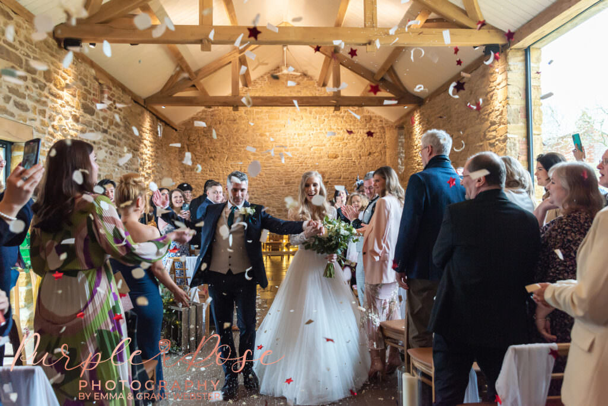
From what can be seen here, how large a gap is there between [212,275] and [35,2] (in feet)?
13.7

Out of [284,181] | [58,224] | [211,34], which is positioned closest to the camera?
[58,224]

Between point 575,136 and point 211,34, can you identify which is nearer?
point 575,136

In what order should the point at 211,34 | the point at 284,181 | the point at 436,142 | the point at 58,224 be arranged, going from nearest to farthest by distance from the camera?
the point at 58,224 → the point at 436,142 → the point at 211,34 → the point at 284,181

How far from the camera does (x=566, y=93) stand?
4.61 meters

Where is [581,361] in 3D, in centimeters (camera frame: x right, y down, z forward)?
(83, 48, 115)

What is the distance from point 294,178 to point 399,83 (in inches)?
166

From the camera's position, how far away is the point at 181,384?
2803 millimetres

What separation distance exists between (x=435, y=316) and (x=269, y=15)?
9.01 metres

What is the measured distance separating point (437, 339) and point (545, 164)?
174 cm

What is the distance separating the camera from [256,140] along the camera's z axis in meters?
11.5

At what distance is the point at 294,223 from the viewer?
2.71 m

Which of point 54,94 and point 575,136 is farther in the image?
point 54,94

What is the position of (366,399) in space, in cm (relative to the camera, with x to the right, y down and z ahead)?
(41, 128, 251)

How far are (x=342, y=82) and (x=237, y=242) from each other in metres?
8.58

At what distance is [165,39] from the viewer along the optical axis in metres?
5.34

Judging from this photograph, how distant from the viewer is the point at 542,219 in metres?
2.54

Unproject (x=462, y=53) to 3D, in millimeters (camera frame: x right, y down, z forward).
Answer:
(2635, -2473, 6383)

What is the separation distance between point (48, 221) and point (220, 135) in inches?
406

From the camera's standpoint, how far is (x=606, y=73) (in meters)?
3.97

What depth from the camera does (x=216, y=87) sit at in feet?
34.6

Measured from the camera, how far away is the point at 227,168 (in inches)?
449

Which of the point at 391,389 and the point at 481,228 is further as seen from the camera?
the point at 391,389
